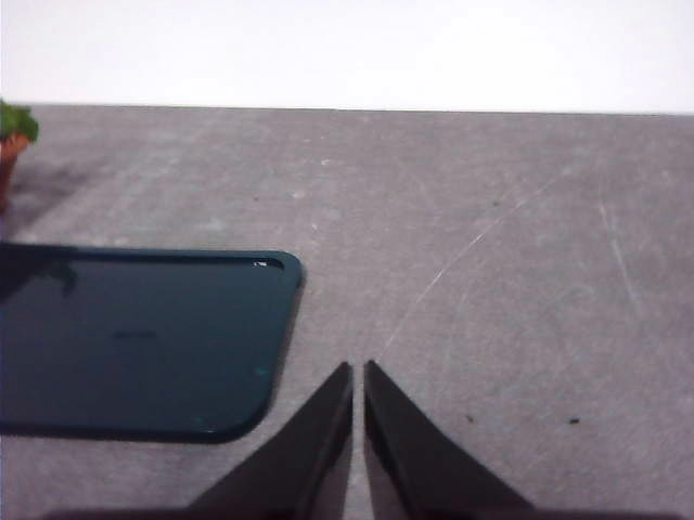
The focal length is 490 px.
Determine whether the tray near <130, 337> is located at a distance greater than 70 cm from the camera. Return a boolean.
false
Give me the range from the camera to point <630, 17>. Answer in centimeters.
62.3 cm
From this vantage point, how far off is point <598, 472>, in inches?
9.0 in
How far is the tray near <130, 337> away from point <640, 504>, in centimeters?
28.3 cm
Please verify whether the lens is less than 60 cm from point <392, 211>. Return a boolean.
true
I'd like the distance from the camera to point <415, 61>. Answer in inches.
26.6 in
